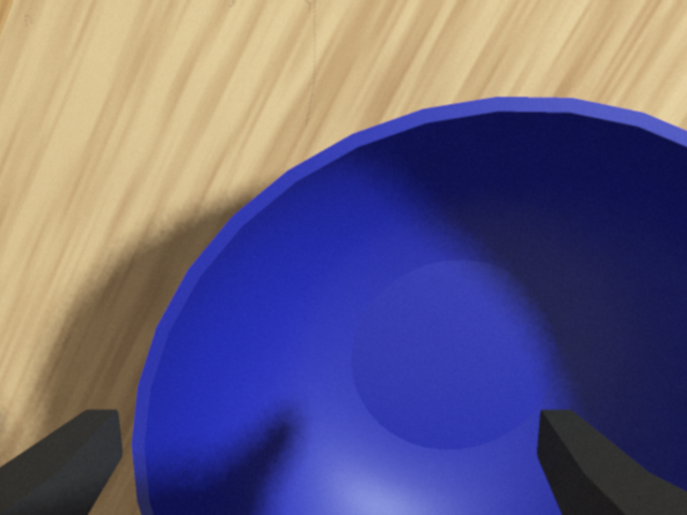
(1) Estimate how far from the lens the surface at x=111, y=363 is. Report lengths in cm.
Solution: 21.6cm.
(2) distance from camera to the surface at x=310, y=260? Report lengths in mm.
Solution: 188mm.
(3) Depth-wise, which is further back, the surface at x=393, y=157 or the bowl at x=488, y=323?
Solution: The bowl at x=488, y=323.
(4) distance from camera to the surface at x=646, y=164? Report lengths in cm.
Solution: 15.2cm.
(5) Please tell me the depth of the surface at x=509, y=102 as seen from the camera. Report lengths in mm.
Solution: 126mm.
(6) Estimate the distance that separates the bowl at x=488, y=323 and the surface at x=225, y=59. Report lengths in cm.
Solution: 12.3cm.
